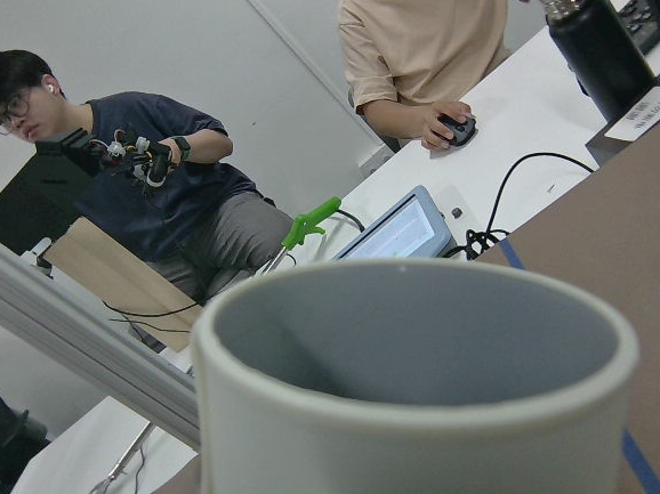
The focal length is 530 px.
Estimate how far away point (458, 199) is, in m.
0.879
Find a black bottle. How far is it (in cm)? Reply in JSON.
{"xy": [589, 33], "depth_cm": 58.4}
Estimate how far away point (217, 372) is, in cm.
9.2
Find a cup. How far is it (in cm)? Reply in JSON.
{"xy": [393, 385], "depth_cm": 14.8}
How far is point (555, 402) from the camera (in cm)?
8.6
